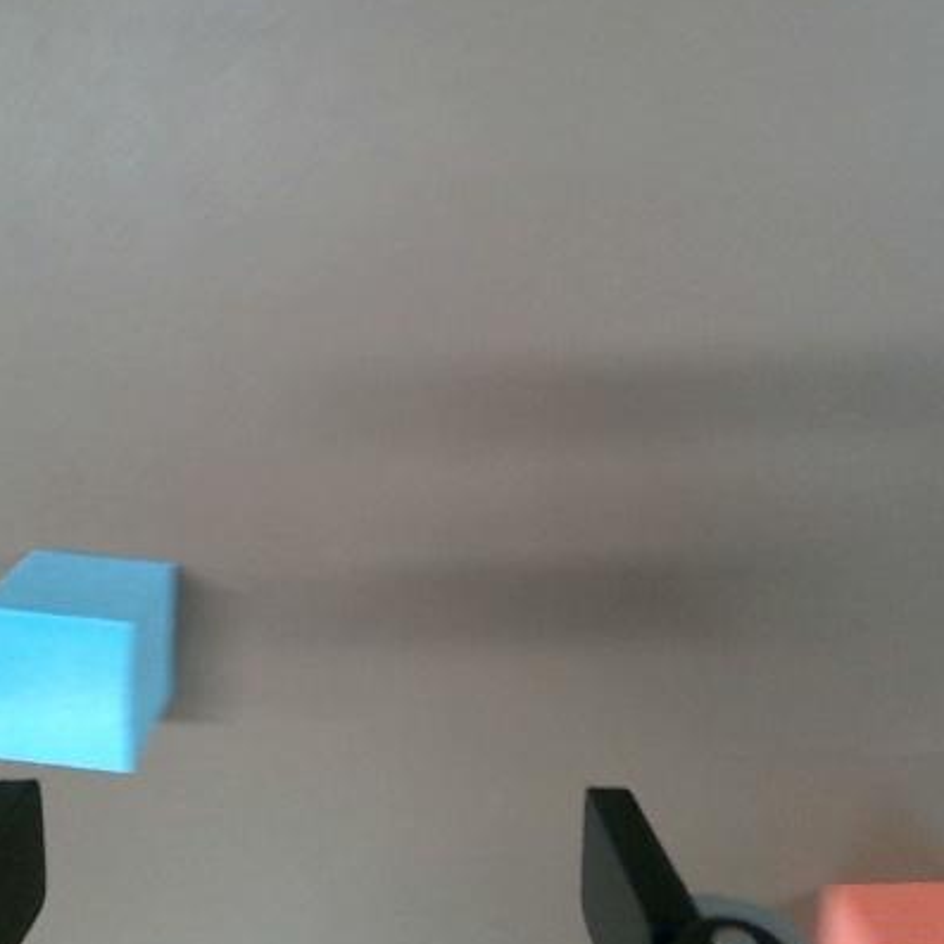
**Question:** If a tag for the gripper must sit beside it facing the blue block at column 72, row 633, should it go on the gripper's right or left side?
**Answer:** Left

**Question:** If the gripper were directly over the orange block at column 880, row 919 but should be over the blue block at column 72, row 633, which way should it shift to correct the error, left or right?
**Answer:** Left

